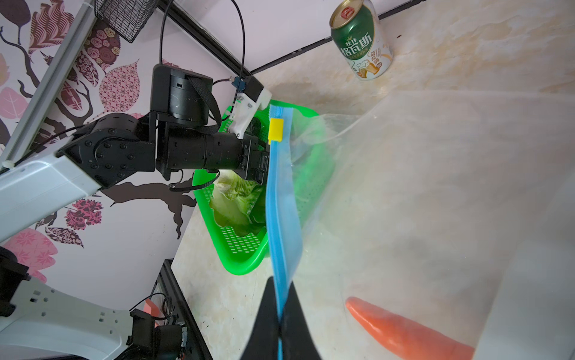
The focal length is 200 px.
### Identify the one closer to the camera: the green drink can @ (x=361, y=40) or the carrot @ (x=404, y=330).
carrot

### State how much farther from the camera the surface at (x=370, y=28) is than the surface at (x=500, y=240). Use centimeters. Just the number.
10

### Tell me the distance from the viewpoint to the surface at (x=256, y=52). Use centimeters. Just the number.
69

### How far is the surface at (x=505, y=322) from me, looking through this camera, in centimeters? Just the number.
17

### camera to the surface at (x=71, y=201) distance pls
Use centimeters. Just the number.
23

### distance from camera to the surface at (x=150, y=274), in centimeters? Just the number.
71

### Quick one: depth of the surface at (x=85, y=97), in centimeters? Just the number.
55

